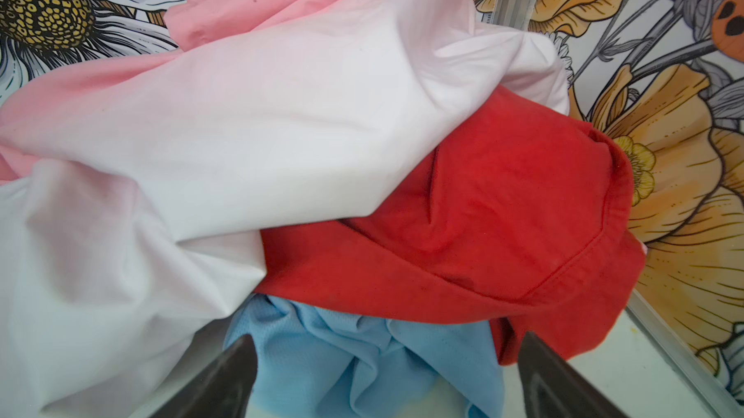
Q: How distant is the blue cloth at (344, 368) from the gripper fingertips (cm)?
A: I estimate 5.8 centimetres.
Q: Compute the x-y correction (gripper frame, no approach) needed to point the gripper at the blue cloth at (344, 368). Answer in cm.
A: Shift 2.0 centimetres to the left and 4.9 centimetres down.
